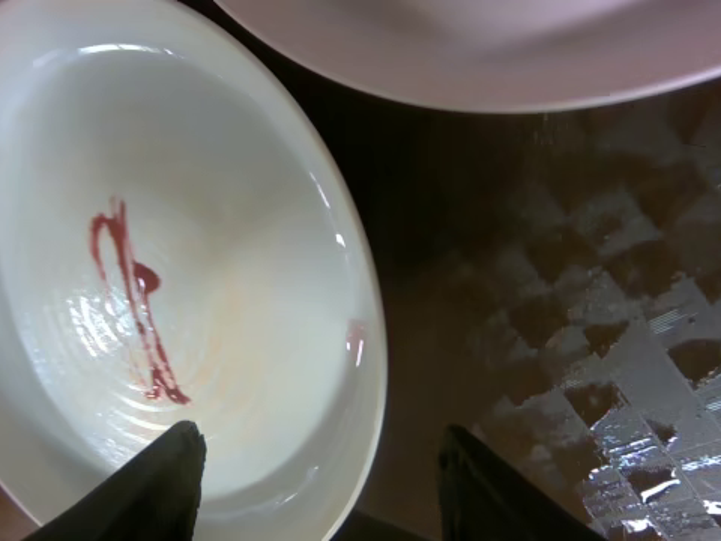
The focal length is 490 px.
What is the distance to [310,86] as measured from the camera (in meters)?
0.128

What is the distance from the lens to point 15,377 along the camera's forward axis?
0.592 feet

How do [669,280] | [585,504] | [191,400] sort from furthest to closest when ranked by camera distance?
[191,400] → [585,504] → [669,280]

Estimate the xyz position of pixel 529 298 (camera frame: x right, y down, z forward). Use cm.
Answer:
(4.2, 0.7, 12.5)

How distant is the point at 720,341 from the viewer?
0.375 feet

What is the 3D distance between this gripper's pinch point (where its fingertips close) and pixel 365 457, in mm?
29

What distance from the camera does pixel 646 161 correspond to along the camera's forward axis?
0.108 metres

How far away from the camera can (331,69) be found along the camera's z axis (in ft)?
0.332

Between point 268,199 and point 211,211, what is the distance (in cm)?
2.0

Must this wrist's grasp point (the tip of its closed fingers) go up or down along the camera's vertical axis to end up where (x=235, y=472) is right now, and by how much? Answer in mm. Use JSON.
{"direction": "down", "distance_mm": 33}

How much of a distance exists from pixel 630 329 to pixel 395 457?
0.076m

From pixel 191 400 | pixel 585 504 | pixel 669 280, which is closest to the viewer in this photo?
pixel 669 280

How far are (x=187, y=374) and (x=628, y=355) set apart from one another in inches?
4.97

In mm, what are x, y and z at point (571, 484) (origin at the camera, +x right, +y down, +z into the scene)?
(56, 58, 136)

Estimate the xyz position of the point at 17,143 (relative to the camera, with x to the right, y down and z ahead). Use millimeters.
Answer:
(-117, -43, 155)

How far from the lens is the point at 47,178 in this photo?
0.512 feet

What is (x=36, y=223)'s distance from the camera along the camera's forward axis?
0.163 m

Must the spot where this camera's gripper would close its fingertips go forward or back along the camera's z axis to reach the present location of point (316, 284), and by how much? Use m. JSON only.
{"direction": "forward", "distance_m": 0.039}

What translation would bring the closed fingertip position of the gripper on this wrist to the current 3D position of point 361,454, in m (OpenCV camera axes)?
(0.009, 0.012, 0.028)

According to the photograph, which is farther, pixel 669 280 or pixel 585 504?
pixel 585 504

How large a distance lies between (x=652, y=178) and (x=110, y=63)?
0.463 feet

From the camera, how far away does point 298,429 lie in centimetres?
14.6

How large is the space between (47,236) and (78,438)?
0.080 m

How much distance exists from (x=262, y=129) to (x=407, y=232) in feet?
0.153

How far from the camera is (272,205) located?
13.1 cm

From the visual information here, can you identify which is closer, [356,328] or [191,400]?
[356,328]
